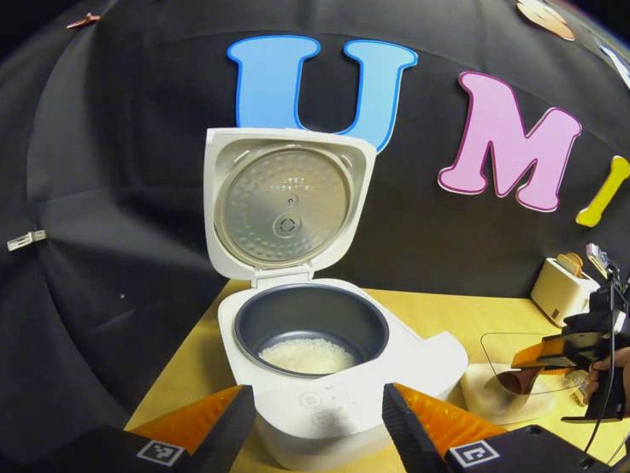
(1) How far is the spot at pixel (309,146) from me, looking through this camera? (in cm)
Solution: 34.6
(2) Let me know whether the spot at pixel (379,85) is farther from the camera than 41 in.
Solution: No
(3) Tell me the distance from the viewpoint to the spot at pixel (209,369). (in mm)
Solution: 391
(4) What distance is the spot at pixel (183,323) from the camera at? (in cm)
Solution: 71.6
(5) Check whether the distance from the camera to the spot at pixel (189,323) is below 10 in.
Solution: No
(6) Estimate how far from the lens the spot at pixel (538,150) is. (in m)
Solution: 0.428
